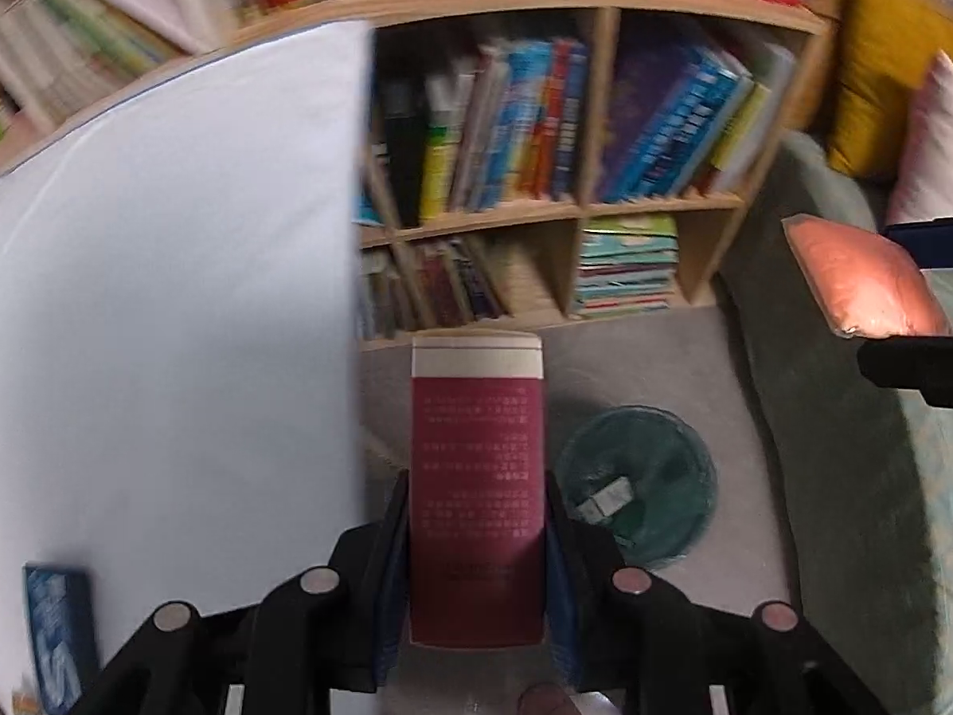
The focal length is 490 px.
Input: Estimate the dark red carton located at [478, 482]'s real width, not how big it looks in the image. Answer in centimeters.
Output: I'd put it at 2.7 cm.
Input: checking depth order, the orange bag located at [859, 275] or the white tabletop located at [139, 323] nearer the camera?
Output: I'd say the orange bag.
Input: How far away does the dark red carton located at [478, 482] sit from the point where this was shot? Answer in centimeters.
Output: That's 9.5 cm.
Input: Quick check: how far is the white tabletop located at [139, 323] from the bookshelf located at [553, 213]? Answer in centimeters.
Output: It comes to 60.9 cm.
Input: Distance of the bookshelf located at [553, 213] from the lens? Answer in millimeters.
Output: 713 mm or so.
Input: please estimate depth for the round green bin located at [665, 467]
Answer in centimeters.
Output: 76.9 cm.
